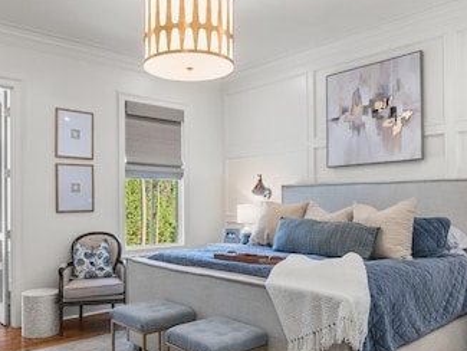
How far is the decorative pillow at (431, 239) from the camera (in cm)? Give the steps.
Edge pixels: (431, 216), (431, 257)
Real size ≈ 31.3 cm
Size in pixels = 257 − 216 = 41 px
Focal length ≈ 430 px
Depth = focal length × real size ÷ size in pixels = 430 × 31.3 ÷ 41 = 328.3 cm
